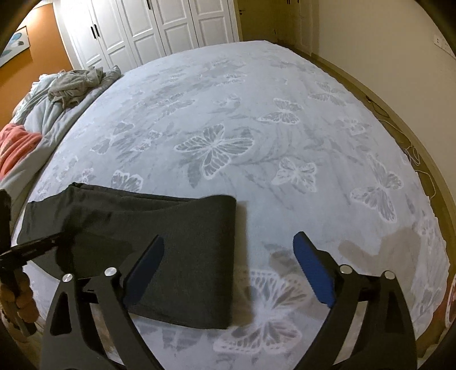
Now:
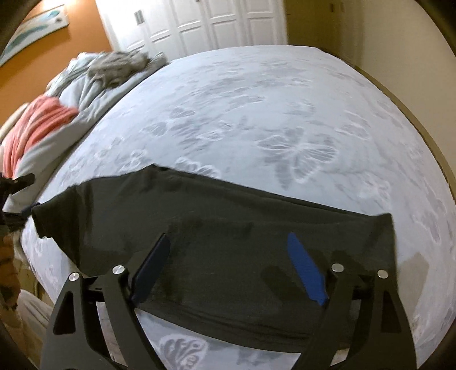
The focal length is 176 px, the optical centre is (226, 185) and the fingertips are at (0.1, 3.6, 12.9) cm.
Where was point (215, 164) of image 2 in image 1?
[140, 172]
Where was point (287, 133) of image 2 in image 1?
[205, 133]
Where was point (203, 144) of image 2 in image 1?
[133, 156]
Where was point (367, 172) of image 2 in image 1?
[287, 157]
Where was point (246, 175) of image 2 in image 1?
[162, 180]
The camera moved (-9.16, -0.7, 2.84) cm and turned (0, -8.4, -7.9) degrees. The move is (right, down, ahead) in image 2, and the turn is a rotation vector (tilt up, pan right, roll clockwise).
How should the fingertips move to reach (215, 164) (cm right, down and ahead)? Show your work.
Same point in image 1: (140, 172)
Lens distortion: too large to triangulate
Estimated depth ~ 29.2 cm
Right of the camera ~ -2.0 cm
Down from the camera ~ -3.6 cm
From the fingertips = (right, down, depth) - fingertips = (-2.0, -3.6, 29.2) - (0.1, 3.6, 12.9) = (-2.1, -7.2, 16.3) cm
Between the fingers? no
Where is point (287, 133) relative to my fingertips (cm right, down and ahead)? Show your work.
Same point in image 1: (205, 133)
Lens distortion: too large to triangulate
Estimated depth ~ 30.7 cm
Right of the camera ~ 11.4 cm
Down from the camera ~ -9.7 cm
From the fingertips = (right, down, depth) - fingertips = (11.4, -9.7, 30.7) - (0.1, 3.6, 12.9) = (11.3, -13.3, 17.8) cm
Between the fingers? no
